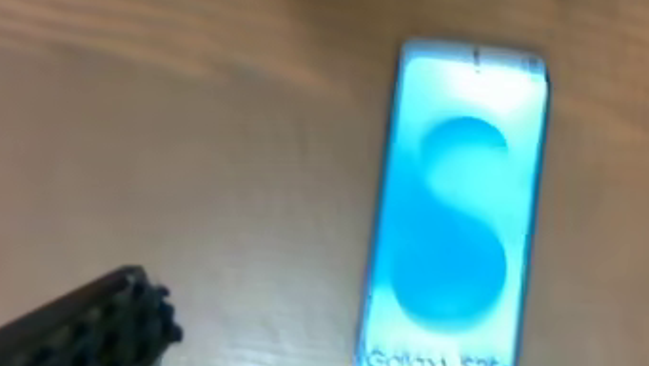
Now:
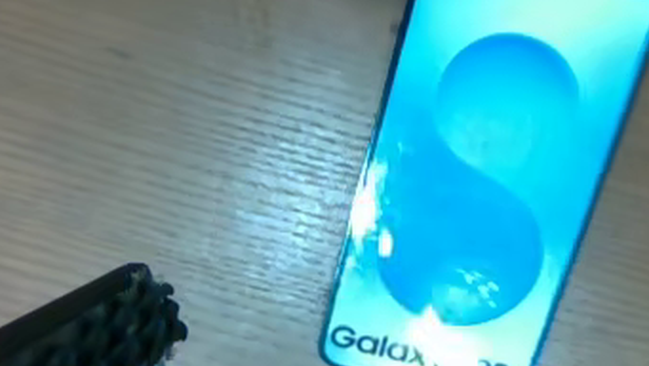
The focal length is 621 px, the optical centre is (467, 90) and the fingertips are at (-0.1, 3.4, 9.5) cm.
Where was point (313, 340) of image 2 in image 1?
out of view
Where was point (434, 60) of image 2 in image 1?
[415, 141]
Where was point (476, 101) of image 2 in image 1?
[445, 164]
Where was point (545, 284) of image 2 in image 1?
[511, 289]
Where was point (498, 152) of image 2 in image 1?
[464, 196]
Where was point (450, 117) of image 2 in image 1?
[430, 177]
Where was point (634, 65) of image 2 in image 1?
[539, 125]
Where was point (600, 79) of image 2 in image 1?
[519, 137]
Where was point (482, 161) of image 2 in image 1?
[455, 202]
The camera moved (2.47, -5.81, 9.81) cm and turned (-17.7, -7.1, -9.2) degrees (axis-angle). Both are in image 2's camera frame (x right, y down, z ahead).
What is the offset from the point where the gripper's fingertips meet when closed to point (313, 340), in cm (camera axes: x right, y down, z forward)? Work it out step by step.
Match in image 1: out of view, so can't triangulate
Depth ≈ 22.0 cm
Right of the camera = (x - centre x) × depth / focal length = (313 - 467) × 22.0 / 621 = -5.5 cm
Down from the camera = (y - centre y) × depth / focal length = (340 - 90) × 22.0 / 621 = 8.9 cm
From the fingertips = (right, down, depth) - fingertips = (-5.5, 8.9, 22.0) - (-0.1, 3.4, 9.5) = (-5.4, 5.5, 12.5) cm
Between the fingers? no
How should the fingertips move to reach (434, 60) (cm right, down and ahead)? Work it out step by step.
Match in image 1: (415, 141)
Lens distortion: small
With the camera's turn undone = (415, 141) rotated by (17.7, 7.1, 9.2) degrees = (500, -56)
Disparity in y = -56 - 60 = -116 px
Pixels from centre = -56 - 90 = -146 px
Depth = (focal length × move down - pixels from centre × move ahead) / disparity = (621 × (-5.81) - (-146) × 9.81) / (-116) = (-3608.01 - (-1432.26)) / (-116) = -2175.75 / (-116) = 18.8 cm
Right of the camera = (x - centre x) × depth / focal length = (434 - 467) × 18.8 / 621 = -1.0 cm
Down from the camera = (y - centre y) × depth / focal length = (60 - 90) × 18.8 / 621 = -0.9 cm
From the fingertips = (right, down, depth) - fingertips = (-1.0, -0.9, 18.8) - (-0.1, 3.4, 9.5) = (-0.9, -4.3, 9.3) cm
Between the fingers? no
